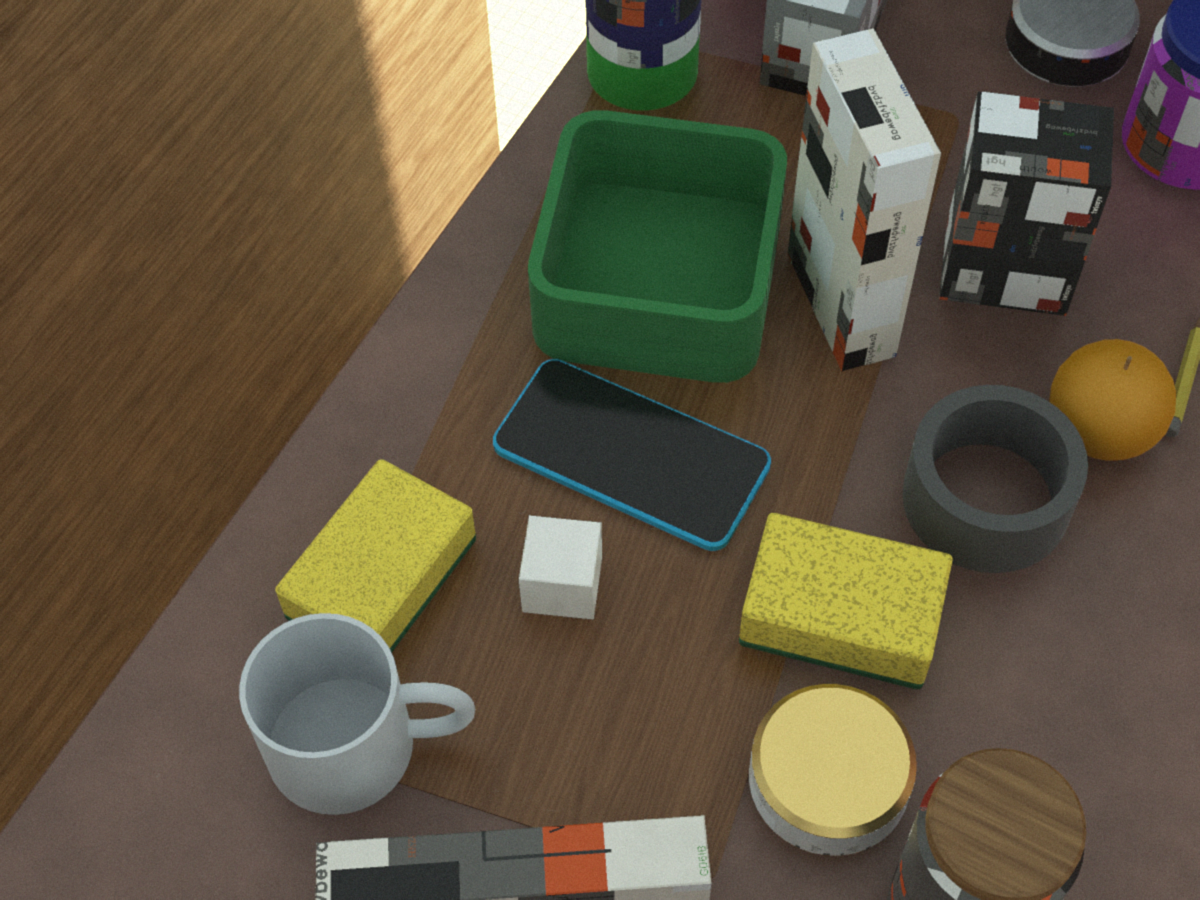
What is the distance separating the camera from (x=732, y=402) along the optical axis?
108.3 cm

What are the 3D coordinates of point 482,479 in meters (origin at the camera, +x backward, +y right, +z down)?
(-1.057, -0.069, 0.017)

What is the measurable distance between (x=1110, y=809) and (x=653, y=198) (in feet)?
1.56

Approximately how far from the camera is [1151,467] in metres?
1.06

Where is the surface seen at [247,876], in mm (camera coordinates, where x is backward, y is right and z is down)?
(-933, -183, 222)

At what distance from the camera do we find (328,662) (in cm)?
96.6

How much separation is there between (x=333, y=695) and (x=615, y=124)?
1.305ft

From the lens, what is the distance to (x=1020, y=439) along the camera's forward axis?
3.445 ft

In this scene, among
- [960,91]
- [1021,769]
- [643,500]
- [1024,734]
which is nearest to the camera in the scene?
[1021,769]

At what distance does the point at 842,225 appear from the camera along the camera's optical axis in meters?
1.02

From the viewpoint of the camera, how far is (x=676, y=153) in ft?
3.72

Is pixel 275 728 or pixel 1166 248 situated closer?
pixel 275 728

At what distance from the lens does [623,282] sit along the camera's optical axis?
3.703 feet

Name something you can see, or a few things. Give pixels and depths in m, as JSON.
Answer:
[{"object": "sponge", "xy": [845, 600], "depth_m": 0.968}, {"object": "can", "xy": [1072, 39], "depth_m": 1.193}]

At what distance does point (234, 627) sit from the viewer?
100.9cm

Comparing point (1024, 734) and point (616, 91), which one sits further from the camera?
point (616, 91)

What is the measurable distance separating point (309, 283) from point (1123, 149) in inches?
32.79

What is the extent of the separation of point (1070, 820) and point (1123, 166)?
0.54m
